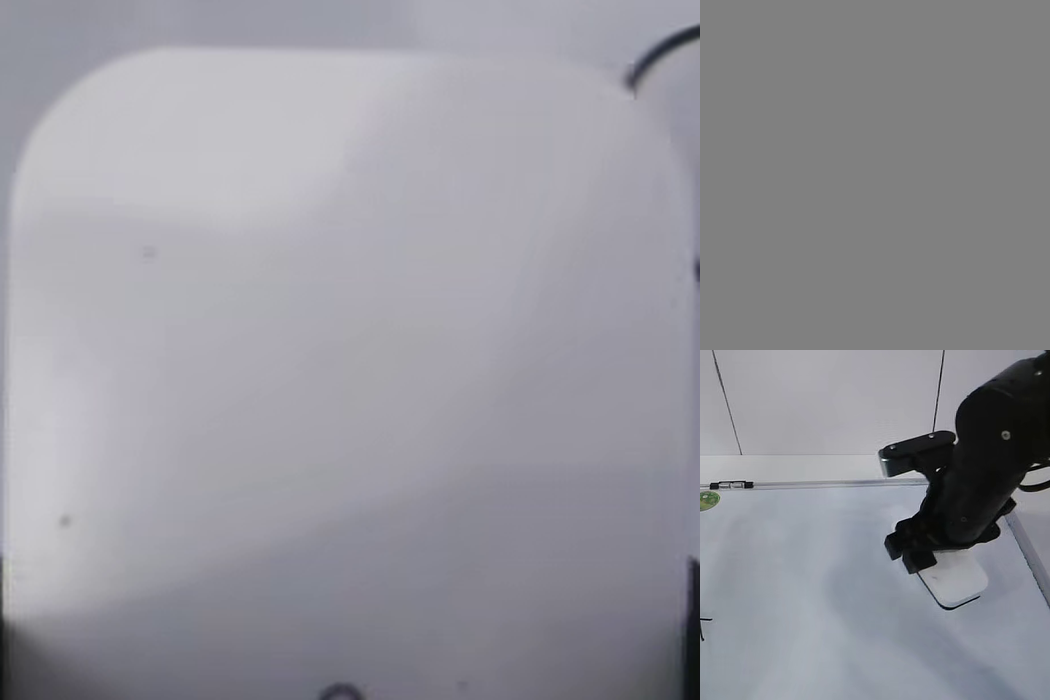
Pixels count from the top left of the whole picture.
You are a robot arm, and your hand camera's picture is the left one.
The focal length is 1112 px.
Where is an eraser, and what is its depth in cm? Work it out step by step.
Pixel: (344, 385)
Edges: (5, 510), (685, 510)
Size in pixels = 685 - 5 = 680 px
True size ≈ 5.9 cm
Depth = focal length · true size / size in pixels = 1112 · 5.9 / 680 = 9.6 cm
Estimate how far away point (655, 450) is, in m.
0.097
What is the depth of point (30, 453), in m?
0.097
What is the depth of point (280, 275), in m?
0.096
